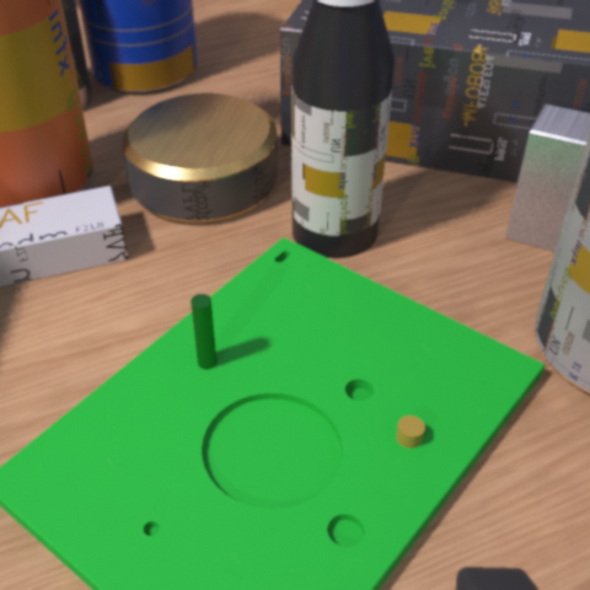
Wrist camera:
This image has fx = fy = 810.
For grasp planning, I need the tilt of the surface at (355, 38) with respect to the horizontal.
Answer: 71°.
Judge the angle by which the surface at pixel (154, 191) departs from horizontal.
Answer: 90°.
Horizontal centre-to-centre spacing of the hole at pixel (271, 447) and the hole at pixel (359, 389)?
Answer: 46 mm.
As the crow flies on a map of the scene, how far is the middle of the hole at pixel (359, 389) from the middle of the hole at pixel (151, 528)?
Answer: 103 mm.
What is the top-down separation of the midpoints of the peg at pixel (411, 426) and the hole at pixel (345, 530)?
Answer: 49 mm.
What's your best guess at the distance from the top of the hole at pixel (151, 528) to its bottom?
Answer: 4 mm.
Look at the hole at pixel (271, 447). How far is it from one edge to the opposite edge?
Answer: 55 mm.
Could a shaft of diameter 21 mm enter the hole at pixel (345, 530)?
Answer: No.
